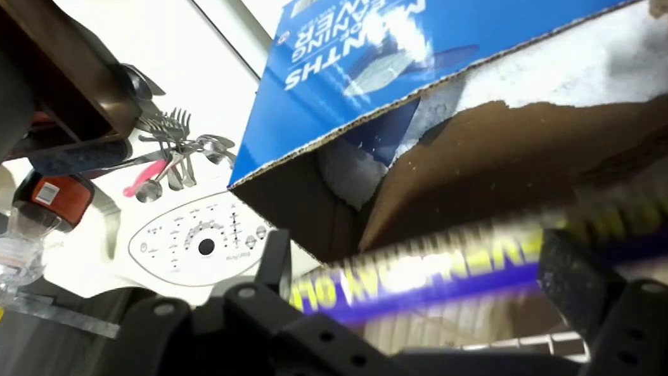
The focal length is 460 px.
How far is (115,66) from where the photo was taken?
55.3 cm

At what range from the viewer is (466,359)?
96 millimetres

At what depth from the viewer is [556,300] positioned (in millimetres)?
150

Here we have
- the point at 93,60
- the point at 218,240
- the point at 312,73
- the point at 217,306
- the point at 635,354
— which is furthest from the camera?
the point at 218,240

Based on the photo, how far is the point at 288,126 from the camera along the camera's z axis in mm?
310

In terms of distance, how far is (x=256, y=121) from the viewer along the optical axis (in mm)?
353

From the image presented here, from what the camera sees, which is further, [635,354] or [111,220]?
[111,220]

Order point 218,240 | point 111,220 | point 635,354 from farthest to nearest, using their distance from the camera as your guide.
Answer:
point 111,220
point 218,240
point 635,354

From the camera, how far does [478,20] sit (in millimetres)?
244

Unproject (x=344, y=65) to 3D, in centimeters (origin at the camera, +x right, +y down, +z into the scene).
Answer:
(0.7, -8.2, 31.0)

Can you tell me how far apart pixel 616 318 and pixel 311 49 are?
0.305 metres

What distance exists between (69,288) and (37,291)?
0.121 meters

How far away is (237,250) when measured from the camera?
2.200 ft

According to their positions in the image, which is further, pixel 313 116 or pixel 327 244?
pixel 327 244

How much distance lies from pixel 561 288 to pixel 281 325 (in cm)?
9.5

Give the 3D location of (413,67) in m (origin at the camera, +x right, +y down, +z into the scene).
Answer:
(0.043, -0.066, 0.255)

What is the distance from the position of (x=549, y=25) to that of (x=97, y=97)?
0.492 m

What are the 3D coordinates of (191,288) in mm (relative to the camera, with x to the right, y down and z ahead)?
(-219, 155, 712)

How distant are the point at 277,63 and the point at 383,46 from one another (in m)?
0.130

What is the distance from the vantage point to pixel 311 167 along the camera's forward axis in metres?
0.432

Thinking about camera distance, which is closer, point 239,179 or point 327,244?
point 239,179

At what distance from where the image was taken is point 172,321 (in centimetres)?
10.2

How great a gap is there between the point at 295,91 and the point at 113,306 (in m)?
1.050
